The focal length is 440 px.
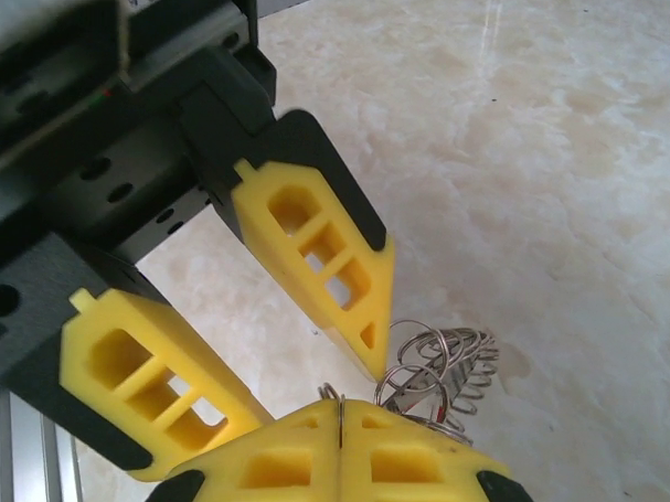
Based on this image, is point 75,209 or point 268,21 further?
point 268,21

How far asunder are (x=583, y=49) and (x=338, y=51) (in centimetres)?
26.5

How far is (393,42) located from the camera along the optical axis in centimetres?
50.4

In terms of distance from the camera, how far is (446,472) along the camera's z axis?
63 mm

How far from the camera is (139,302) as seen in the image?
94mm

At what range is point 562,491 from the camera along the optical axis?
0.24 m

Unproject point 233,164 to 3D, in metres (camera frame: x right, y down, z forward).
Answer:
(-0.022, -0.019, 0.095)

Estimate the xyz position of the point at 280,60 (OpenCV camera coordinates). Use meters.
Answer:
(-0.063, -0.223, 0.511)

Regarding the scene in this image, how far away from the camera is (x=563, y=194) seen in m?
0.35

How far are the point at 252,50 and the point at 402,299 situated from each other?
0.756ft

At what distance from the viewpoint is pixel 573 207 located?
0.34 meters

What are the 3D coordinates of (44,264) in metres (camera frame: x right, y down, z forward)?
(-0.057, 0.003, 0.085)

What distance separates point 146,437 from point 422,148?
36.0 cm

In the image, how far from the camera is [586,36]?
46.7 centimetres

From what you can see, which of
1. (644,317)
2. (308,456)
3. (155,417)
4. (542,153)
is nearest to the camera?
(308,456)

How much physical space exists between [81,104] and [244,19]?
0.04m

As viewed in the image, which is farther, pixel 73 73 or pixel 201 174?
pixel 201 174

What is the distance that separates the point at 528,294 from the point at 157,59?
0.941 ft

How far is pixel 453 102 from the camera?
17.06 inches

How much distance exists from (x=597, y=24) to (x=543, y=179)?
0.815ft

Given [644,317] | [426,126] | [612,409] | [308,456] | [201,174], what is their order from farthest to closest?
[426,126] > [644,317] > [612,409] > [201,174] > [308,456]

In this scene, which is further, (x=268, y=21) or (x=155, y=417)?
(x=268, y=21)

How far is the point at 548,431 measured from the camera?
25.6 cm
